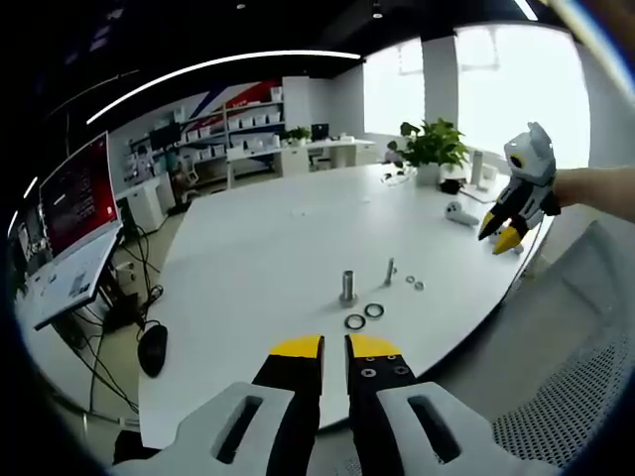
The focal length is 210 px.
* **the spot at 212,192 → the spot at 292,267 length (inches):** 169.6
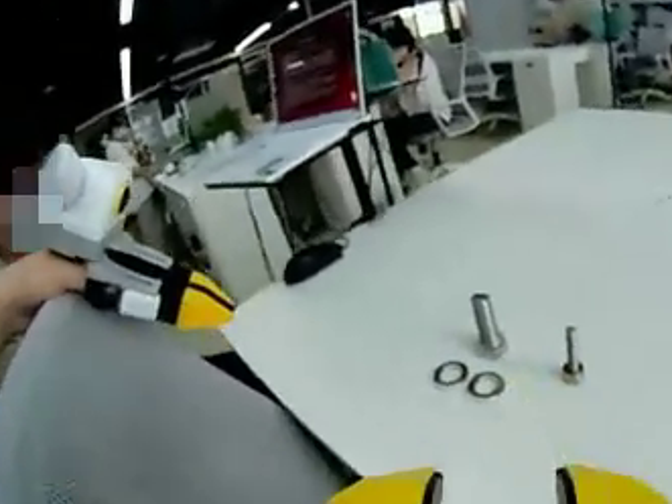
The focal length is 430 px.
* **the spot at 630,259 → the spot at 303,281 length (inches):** 19.3
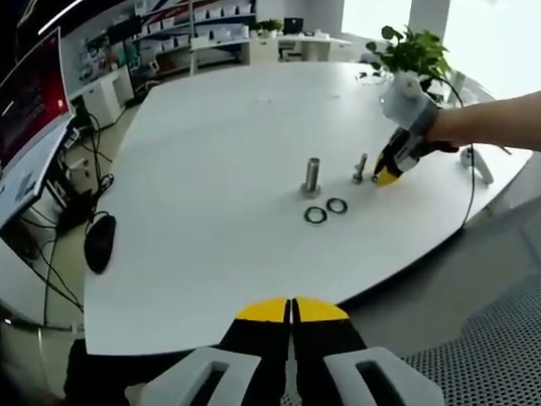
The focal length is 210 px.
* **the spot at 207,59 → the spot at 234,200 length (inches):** 217.0
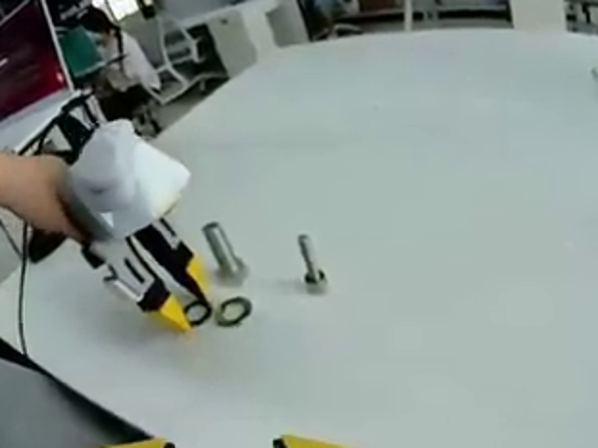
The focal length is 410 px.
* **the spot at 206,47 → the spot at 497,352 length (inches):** 167.9
